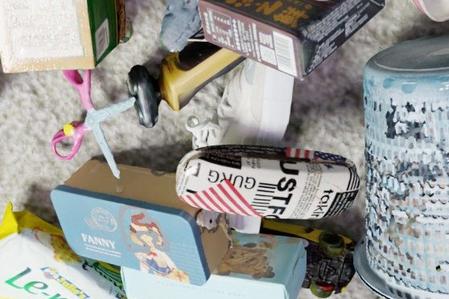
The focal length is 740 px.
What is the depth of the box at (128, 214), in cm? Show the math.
Edge pixels: (50, 194), (227, 239)
Actual span ≈ 17.7 cm
Span in the image = √((227 - 50)² + (239 - 194)²) = 183 px
Distance = focal length × actual span / span in the image = 740 × 17.7 / 183 = 71.6 cm
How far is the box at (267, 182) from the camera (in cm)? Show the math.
Edge pixels: (176, 176), (359, 188)
Actual span ≈ 15.9 cm
Span in the image = √((359 - 176)² + (188 - 176)²) = 183 px
Distance = focal length × actual span / span in the image = 740 × 15.9 / 183 = 64.3 cm
